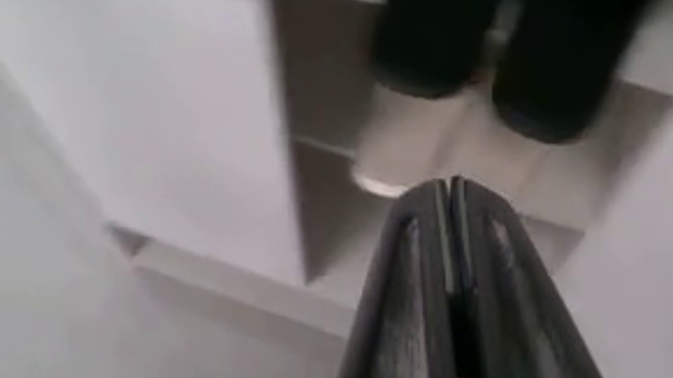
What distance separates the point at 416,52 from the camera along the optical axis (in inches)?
19.25

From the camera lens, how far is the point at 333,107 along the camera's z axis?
2.250 ft

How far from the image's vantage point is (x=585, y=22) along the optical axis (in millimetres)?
465

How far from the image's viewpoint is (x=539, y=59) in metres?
0.474

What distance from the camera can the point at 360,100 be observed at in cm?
70.5

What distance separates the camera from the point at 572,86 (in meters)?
0.470
